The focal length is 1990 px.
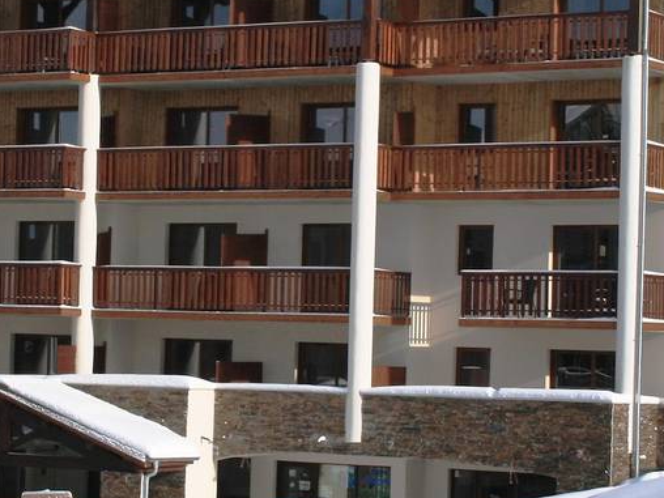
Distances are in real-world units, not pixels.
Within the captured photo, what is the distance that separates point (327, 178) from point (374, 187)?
1076mm

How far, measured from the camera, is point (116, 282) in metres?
36.9

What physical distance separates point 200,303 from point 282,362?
2.03 meters

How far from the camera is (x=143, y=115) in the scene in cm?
3817

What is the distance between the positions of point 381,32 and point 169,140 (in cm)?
553

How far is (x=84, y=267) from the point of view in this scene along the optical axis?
121ft

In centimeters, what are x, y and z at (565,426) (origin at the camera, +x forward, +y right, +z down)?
(3255, 373, 286)

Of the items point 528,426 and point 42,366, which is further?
point 42,366

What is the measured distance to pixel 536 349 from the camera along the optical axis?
115 feet

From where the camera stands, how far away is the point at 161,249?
38302 mm

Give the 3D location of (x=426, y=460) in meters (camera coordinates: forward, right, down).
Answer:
(34.51, 1.61, 3.63)

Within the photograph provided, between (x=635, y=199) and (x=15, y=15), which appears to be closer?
(x=635, y=199)

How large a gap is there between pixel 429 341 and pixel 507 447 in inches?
149

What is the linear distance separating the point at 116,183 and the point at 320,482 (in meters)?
6.80

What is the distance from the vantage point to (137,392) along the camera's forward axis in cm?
3516

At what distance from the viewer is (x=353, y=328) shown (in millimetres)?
34496

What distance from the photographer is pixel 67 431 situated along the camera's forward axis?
32797mm

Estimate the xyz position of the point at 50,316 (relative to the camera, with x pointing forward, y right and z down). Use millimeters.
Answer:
(37797, -5368, 1301)

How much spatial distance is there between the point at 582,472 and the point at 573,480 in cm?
20

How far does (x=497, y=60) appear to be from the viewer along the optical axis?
113ft
